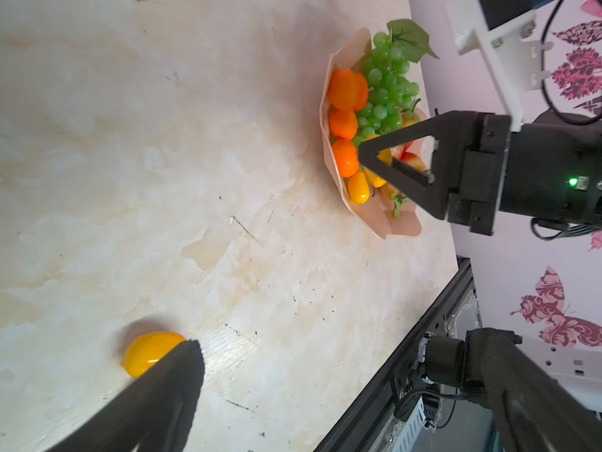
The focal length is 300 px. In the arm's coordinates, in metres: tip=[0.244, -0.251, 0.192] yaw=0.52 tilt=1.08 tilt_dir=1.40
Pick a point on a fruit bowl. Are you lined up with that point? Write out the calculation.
Fruit bowl: pixel (373, 212)
Going straight down, the gripper lands at: (141, 318)
Gap right in the picture ≈ 0.245 m
Gap up in the picture ≈ 0.104 m
Picture right, in the arm's axes = (cos(yaw), sin(yaw)) = (cos(0.52), sin(0.52)) = (0.868, 0.497)
Picture up, in the arm's axes = (-sin(yaw), cos(yaw)) = (-0.497, 0.868)
Move = gap right × picture right + gap up × picture up = 0.245 × (0.868, 0.497) + 0.104 × (-0.497, 0.868) = (0.161, 0.212) m
Goal = tip + move = (0.244, -0.251) + (0.161, 0.212) = (0.405, -0.039) m
Distance to move = √(0.161² + 0.212²) = 0.266 m
Lined up (within 0.02 m)? 0.266 ≥ 0.02, so no
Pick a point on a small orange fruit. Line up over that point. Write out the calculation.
Small orange fruit: pixel (343, 147)
Going straight down, the gripper lands at: (141, 318)
Gap right in the picture ≈ 0.172 m
Gap up in the picture ≈ 0.164 m
Picture right, in the arm's axes = (cos(yaw), sin(yaw)) = (cos(0.52), sin(0.52)) = (0.868, 0.497)
Picture up, in the arm's axes = (-sin(yaw), cos(yaw)) = (-0.497, 0.868)
Move = gap right × picture right + gap up × picture up = 0.172 × (0.868, 0.497) + 0.164 × (-0.497, 0.868) = (0.068, 0.228) m
Goal = tip + move = (0.244, -0.251) + (0.068, 0.228) = (0.312, -0.023) m
Distance to move = √(0.068² + 0.228²) = 0.238 m
Lined up before the move (within 0.02 m)? 0.238 ≥ 0.02, so no
